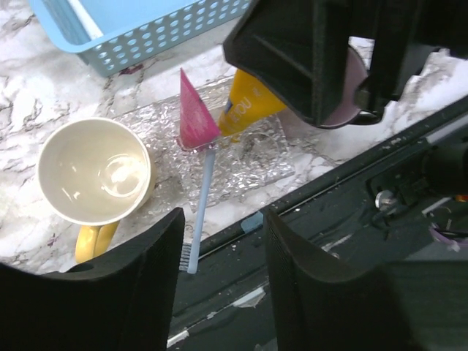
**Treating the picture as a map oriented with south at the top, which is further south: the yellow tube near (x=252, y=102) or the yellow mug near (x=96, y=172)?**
the yellow tube

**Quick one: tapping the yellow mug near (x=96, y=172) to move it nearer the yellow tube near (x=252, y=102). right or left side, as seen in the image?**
left

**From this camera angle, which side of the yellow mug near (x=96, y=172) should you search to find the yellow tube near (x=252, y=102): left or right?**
right

